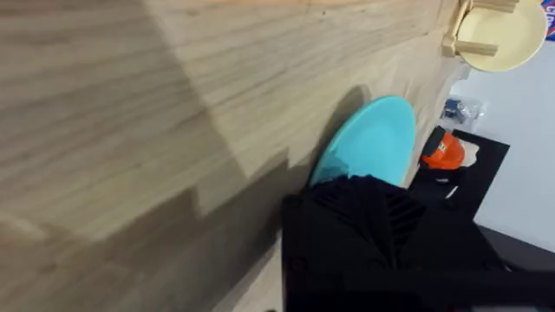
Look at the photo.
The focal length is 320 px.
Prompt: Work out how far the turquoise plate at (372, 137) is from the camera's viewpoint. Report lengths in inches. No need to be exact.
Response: About 8in

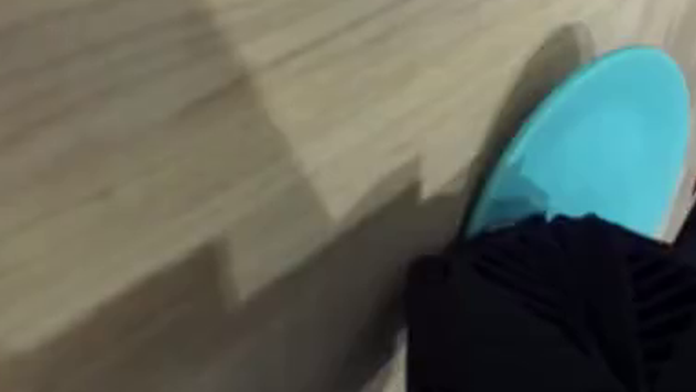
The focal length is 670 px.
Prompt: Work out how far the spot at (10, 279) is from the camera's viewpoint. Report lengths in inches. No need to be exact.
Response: About 3in

